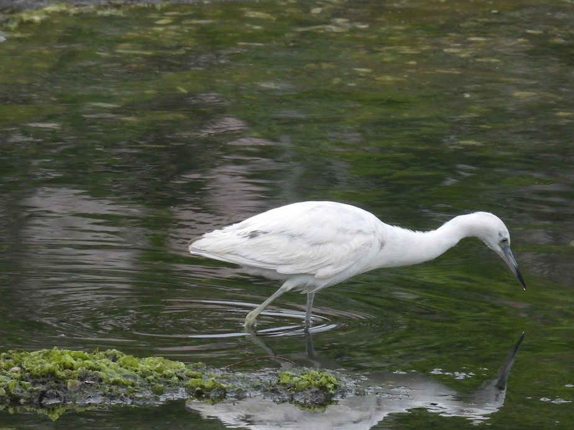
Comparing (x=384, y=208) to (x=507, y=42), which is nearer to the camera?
(x=384, y=208)

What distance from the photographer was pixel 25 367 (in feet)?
34.2

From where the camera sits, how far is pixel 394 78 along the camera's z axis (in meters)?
23.0

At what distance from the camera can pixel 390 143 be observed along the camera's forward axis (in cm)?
1957

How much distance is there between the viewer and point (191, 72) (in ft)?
75.0

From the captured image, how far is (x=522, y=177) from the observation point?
18042 mm

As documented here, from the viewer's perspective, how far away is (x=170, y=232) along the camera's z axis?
15480mm

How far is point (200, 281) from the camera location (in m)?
14.0

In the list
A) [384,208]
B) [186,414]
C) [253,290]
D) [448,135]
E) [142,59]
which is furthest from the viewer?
[142,59]

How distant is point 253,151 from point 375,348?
280 inches

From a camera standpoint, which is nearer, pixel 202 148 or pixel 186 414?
pixel 186 414

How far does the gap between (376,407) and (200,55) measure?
1373 centimetres

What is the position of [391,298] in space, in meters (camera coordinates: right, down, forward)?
(0.61, 0.49, 13.77)

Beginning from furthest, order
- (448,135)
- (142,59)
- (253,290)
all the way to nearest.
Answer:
(142,59) → (448,135) → (253,290)

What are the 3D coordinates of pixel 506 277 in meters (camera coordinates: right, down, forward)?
(1.36, 0.39, 14.48)

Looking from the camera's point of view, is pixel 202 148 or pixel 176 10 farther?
pixel 176 10

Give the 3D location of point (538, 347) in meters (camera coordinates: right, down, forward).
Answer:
(1.33, 0.70, 12.28)

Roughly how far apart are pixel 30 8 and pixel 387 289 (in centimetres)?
1339

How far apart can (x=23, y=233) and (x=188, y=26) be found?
11.0m

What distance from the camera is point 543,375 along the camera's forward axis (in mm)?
11588

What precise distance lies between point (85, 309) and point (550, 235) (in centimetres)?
413

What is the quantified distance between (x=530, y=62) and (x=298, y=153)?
589 centimetres

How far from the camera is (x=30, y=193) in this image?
16.7 m
